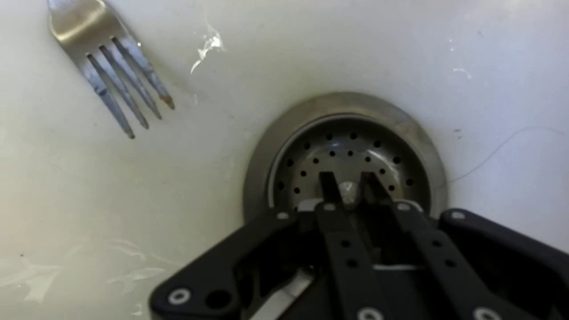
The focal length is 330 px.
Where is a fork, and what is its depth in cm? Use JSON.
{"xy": [95, 38], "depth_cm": 14.3}
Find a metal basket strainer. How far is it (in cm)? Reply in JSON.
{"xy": [339, 165], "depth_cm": 17.1}
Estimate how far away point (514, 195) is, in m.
0.18
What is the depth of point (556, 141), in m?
0.18
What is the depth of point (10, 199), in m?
0.14
